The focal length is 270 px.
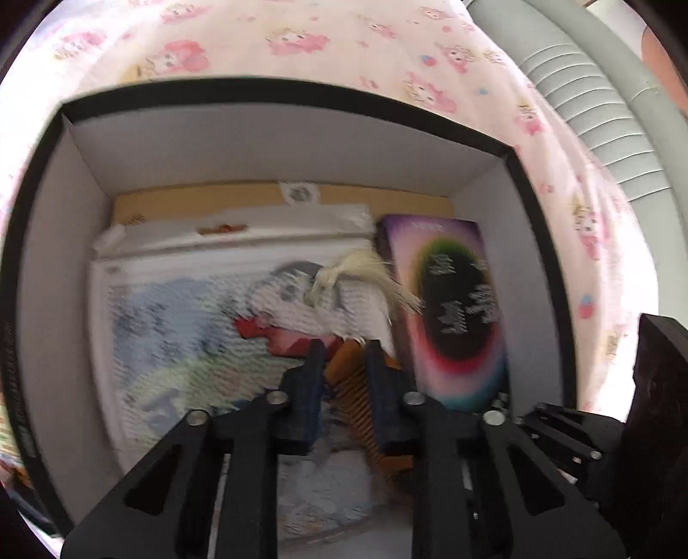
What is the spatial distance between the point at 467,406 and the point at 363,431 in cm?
9.5

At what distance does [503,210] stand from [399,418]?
0.191 meters

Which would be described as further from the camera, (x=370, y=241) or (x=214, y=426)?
(x=370, y=241)

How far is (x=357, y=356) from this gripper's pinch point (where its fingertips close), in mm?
17

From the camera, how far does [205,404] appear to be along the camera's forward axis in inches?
4.06

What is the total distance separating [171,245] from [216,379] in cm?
7.2

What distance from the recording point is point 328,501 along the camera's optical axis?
4.13 inches

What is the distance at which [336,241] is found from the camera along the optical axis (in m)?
0.152

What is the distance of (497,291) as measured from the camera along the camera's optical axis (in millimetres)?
200

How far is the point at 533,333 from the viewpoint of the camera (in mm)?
168

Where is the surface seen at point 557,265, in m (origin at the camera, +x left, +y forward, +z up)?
(-0.156, 0.145, 0.012)

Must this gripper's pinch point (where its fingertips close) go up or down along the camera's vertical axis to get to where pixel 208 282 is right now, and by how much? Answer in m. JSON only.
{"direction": "up", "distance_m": 0.034}

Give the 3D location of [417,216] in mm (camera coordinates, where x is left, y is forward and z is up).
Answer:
(-54, 182, 47)

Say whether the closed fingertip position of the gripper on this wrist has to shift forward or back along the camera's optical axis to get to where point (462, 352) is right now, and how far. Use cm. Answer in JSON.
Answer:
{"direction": "forward", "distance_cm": 3.9}

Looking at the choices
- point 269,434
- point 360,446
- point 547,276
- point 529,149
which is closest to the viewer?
point 269,434

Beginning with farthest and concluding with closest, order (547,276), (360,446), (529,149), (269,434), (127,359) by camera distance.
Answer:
(529,149), (547,276), (360,446), (127,359), (269,434)

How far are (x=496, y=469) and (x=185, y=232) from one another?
0.167 m

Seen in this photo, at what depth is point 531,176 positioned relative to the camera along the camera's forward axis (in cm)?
27.5

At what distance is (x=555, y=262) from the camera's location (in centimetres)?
14.7

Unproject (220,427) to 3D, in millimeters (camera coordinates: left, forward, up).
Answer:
(36, 63, -43)

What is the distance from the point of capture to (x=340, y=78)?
0.224m

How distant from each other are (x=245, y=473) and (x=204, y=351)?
77mm

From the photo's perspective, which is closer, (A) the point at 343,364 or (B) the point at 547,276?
(A) the point at 343,364

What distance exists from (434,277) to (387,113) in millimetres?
110

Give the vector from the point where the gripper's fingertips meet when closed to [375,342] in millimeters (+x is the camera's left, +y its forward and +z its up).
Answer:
(-14, -16, 8)

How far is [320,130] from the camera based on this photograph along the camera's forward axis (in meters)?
0.126
